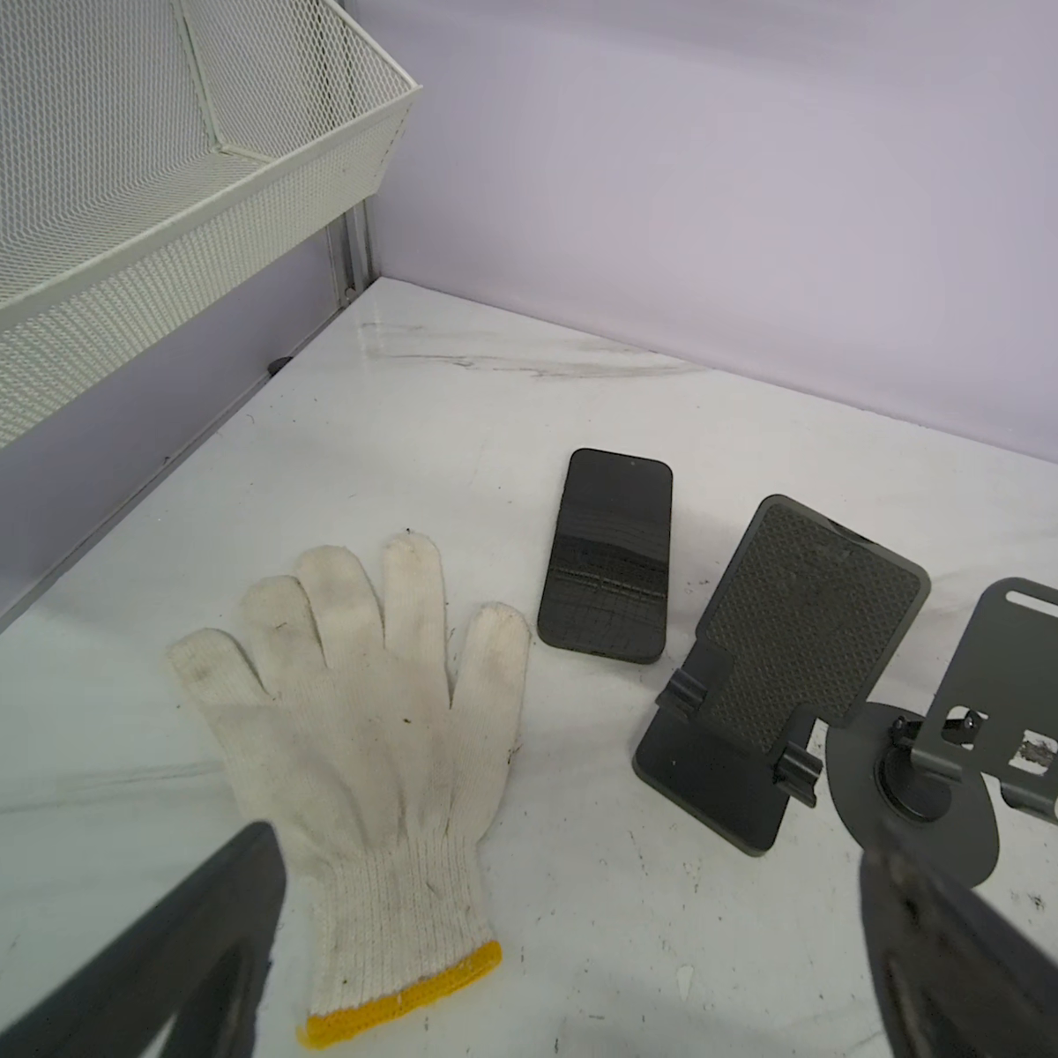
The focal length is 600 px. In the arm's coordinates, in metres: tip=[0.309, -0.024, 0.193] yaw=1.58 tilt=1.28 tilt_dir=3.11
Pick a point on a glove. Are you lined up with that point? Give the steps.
Glove: at (361, 733)
Spot straight below the gripper: (513, 1038)
Offset right in the picture: about -0.078 m
Offset up in the picture: about 0.100 m
Picture right, in the arm's axes = (cos(yaw), sin(yaw)) = (cos(1.58), sin(1.58)) = (-0.009, 1.000)
Picture up, in the arm's axes = (-sin(yaw), cos(yaw)) = (-1.000, -0.009)
Move = offset right * picture right + offset up * picture up = -0.078 * (-0.009, 1.000) + 0.100 * (-1.000, -0.009) = (-0.099, -0.079) m
New position = tip + move = (0.309, -0.024) + (-0.099, -0.079) = (0.210, -0.103) m
Length of the move = sqrt((-0.099)^2 + (-0.079)^2) = 0.127 m
Lined up (within 0.02 m)? 0.127 >= 0.02, so no
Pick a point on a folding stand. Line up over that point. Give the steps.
Folding stand: at (708, 786)
Spot straight below the gripper: (513, 1038)
Offset right in the picture: about 0.084 m
Offset up in the picture: about 0.086 m
Picture right, in the arm's axes = (cos(yaw), sin(yaw)) = (cos(1.58), sin(1.58)) = (-0.009, 1.000)
Picture up, in the arm's axes = (-sin(yaw), cos(yaw)) = (-1.000, -0.009)
Move = offset right * picture right + offset up * picture up = 0.084 * (-0.009, 1.000) + 0.086 * (-1.000, -0.009) = (-0.087, 0.083) m
New position = tip + move = (0.309, -0.024) + (-0.087, 0.083) = (0.222, 0.059) m
Length of the move = sqrt((-0.087)^2 + 0.083^2) = 0.120 m
Lined up before moving (within 0.02 m)? 0.120 >= 0.02, so no
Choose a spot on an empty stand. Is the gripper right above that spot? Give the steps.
Empty stand: at (1011, 696)
Spot straight below the gripper: (513, 1038)
Offset right in the picture: about 0.190 m
Offset up in the picture: about 0.093 m
Picture right, in the arm's axes = (cos(yaw), sin(yaw)) = (cos(1.58), sin(1.58)) = (-0.009, 1.000)
Picture up, in the arm's axes = (-sin(yaw), cos(yaw)) = (-1.000, -0.009)
Move = offset right * picture right + offset up * picture up = 0.190 * (-0.009, 1.000) + 0.093 * (-1.000, -0.009) = (-0.095, 0.189) m
New position = tip + move = (0.309, -0.024) + (-0.095, 0.189) = (0.214, 0.165) m
Length of the move = sqrt((-0.095)^2 + 0.189^2) = 0.212 m
Lined up (within 0.02 m)? 0.212 >= 0.02, so no
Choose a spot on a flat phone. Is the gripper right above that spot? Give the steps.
Flat phone: at (607, 558)
Spot straight below the gripper: (513, 1038)
Offset right in the picture: about 0.040 m
Offset up in the picture: about 0.215 m
Picture right, in the arm's axes = (cos(yaw), sin(yaw)) = (cos(1.58), sin(1.58)) = (-0.009, 1.000)
Picture up, in the arm's axes = (-sin(yaw), cos(yaw)) = (-1.000, -0.009)
Move = offset right * picture right + offset up * picture up = 0.040 * (-0.009, 1.000) + 0.215 * (-1.000, -0.009) = (-0.215, 0.038) m
New position = tip + move = (0.309, -0.024) + (-0.215, 0.038) = (0.094, 0.014) m
Length of the move = sqrt((-0.215)^2 + 0.038^2) = 0.218 m
Lined up (within 0.02 m)? 0.218 >= 0.02, so no
